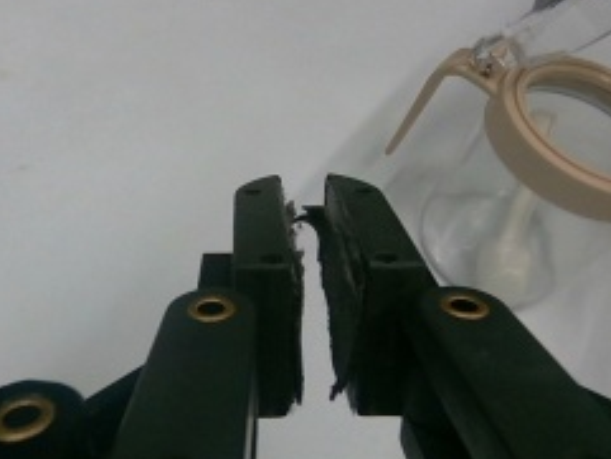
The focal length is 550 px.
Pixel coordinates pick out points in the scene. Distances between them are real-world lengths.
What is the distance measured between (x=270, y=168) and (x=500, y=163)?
0.396 feet

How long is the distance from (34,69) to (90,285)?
147mm

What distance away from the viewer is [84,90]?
30.3cm

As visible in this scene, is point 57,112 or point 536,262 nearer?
point 536,262

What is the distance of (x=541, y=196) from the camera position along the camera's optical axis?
0.721 feet

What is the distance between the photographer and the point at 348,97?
35.1 cm

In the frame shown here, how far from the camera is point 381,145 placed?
332 mm

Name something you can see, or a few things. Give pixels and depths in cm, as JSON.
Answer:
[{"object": "jar", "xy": [541, 216], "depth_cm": 23.3}]

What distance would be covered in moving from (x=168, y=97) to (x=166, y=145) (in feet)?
0.13

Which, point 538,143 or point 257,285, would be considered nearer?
point 257,285

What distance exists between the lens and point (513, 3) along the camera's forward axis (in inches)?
18.32

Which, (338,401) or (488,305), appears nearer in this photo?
(488,305)

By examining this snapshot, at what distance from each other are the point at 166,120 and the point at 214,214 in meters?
0.07

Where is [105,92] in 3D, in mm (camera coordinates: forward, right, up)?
(306, -114, 78)

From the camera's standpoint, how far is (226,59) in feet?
1.14

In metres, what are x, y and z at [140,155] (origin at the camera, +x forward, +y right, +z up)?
(0.285, -0.087, 0.039)

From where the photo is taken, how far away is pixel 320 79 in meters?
0.35

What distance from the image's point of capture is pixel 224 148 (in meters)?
0.30
